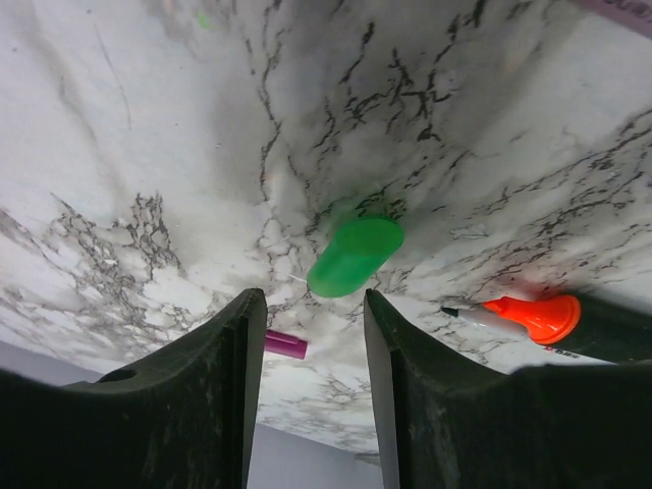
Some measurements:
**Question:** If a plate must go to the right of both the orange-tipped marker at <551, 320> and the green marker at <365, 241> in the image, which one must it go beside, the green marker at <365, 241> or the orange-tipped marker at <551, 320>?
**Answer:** the orange-tipped marker

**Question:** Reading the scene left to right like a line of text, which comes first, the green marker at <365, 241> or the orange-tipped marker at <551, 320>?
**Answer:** the green marker

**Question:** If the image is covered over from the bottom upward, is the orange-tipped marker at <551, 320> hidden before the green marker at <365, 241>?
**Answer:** yes

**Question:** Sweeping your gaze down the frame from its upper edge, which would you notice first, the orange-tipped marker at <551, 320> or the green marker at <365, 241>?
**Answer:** the green marker

